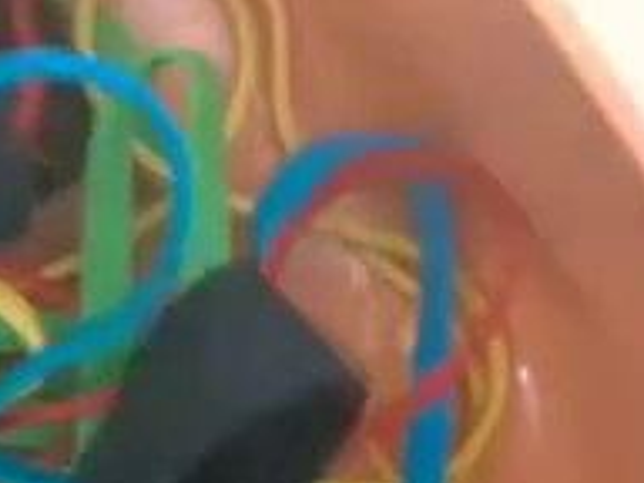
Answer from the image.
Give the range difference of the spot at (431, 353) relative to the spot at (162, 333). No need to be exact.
roughly 30mm
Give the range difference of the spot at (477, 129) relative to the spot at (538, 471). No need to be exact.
roughly -22mm
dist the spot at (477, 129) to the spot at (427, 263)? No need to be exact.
roughly 24mm
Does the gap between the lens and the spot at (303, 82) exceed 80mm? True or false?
true
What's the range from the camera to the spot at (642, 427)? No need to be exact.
roughly 141mm
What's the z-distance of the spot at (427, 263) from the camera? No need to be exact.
roughly 152mm
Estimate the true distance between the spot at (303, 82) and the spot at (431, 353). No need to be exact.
roughly 40mm
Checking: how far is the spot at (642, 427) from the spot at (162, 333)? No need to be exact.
roughly 59mm
